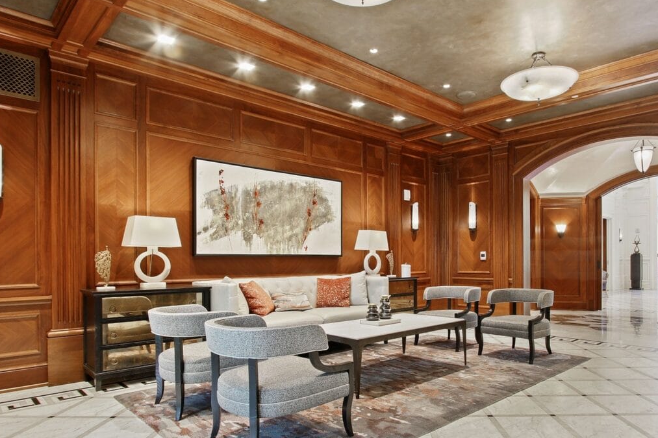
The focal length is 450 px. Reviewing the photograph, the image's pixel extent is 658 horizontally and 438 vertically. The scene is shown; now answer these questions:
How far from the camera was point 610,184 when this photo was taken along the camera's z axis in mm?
9579

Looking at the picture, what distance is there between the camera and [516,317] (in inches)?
210

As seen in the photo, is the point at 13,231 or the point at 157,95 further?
the point at 157,95

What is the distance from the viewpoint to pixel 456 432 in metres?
2.90

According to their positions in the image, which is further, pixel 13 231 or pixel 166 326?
pixel 13 231

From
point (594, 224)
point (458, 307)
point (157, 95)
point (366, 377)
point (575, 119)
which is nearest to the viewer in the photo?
point (366, 377)

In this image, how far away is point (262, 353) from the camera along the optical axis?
245cm

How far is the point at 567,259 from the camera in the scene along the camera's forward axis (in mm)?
9730

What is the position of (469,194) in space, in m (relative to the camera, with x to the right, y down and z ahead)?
(2.67, -0.46, 8.26)

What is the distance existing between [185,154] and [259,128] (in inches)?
44.0

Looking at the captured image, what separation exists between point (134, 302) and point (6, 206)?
1.43m

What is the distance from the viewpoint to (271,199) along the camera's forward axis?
6152mm

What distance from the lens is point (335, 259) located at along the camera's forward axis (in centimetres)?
692

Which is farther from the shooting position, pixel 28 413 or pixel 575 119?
pixel 575 119

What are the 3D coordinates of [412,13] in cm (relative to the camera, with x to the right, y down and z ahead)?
(80, -191, 427)

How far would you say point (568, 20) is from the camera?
425cm

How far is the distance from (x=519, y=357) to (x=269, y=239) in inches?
138

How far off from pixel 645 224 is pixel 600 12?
14.5 m

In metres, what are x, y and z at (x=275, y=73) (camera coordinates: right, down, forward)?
(-0.61, -1.71, 5.51)

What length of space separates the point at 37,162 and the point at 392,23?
145 inches

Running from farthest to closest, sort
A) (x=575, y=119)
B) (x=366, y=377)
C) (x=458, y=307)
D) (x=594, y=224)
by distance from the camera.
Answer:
(x=594, y=224) > (x=458, y=307) > (x=575, y=119) > (x=366, y=377)

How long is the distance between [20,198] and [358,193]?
14.4ft

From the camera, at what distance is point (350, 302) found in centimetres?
633
